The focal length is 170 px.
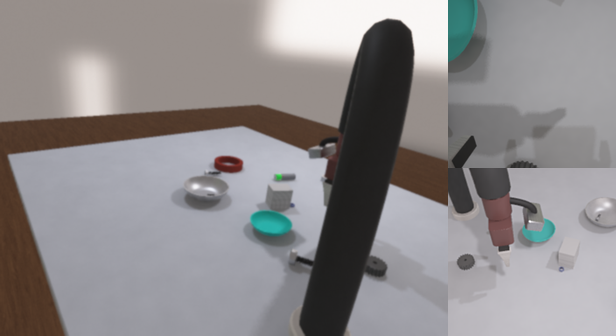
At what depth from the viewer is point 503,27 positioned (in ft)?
0.551

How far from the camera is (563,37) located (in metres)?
0.162

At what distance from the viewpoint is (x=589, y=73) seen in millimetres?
169

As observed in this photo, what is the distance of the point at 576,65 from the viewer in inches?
6.63

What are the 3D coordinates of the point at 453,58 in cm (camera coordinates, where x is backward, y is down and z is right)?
(-16.2, -2.6, -8.2)

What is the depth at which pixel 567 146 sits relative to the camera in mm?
202

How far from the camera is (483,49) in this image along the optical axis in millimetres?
179

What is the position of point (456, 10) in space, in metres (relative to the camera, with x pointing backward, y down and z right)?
(-0.166, -0.080, -0.087)

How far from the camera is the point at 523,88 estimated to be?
18.5 centimetres

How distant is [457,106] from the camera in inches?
8.20

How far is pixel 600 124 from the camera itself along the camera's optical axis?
185mm
